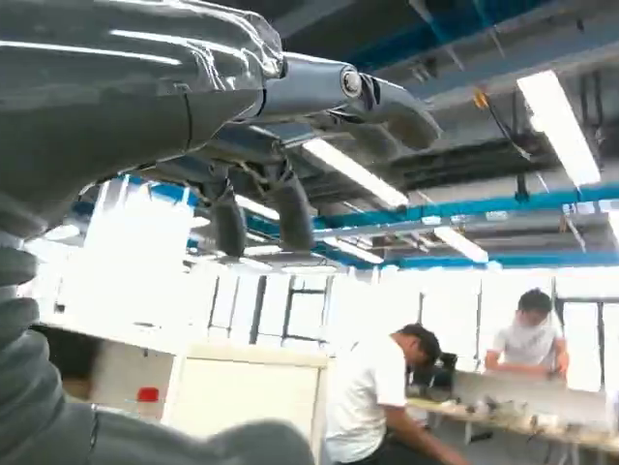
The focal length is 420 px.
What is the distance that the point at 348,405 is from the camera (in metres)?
1.746

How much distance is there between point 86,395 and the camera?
87.4 cm

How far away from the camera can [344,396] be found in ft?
5.779

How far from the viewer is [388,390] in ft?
5.603
